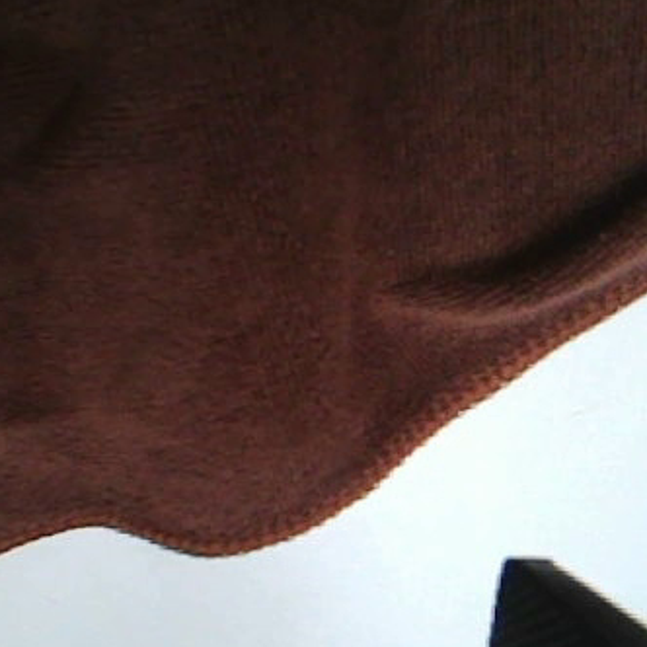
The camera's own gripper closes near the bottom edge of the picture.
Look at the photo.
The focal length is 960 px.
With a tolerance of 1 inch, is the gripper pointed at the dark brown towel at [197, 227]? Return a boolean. false
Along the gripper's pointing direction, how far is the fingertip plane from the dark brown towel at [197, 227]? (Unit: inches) Close to 1.7 inches.
